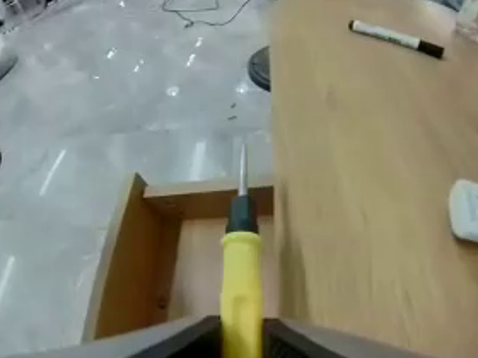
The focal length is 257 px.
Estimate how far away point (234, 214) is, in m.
0.127
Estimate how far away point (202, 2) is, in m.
1.694
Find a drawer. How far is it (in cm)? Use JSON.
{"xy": [154, 258], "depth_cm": 27.9}
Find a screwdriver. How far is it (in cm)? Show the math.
Location: (238, 283)
Opposite edges: (221, 303), (264, 303)
Span in the image = 264 − 221 = 43 px
Real span ≈ 1.9 cm
Depth = focal length × real span / span in the image = 257 × 1.9 / 43 = 11.4 cm
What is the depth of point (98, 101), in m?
1.076
